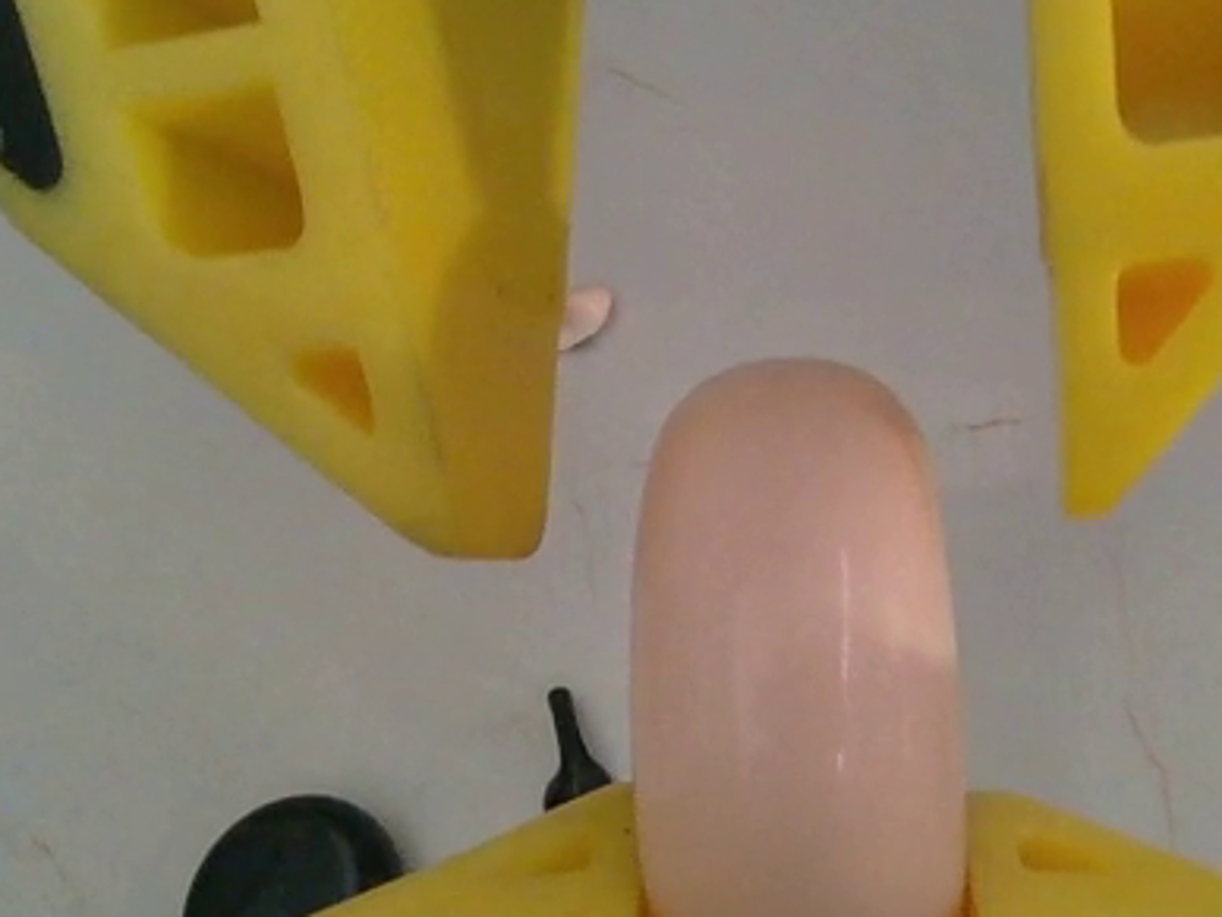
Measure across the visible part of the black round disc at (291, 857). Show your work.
True size ≈ 4.5 cm
Endpoints: (183, 905), (374, 822)
Size in the image = √((374 − 183)² + (905 − 822)²) = 208 px
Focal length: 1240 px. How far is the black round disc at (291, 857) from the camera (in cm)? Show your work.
Distance = focal length × true size / size in the image = 1240 × 4.5 / 208 = 26.8 cm
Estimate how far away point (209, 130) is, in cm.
7.8
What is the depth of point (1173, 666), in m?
0.29
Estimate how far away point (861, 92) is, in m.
0.38
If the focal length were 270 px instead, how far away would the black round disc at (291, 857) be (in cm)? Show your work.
Distance = focal length × true size / size in the image = 270 × 4.5 / 208 = 5.8 cm
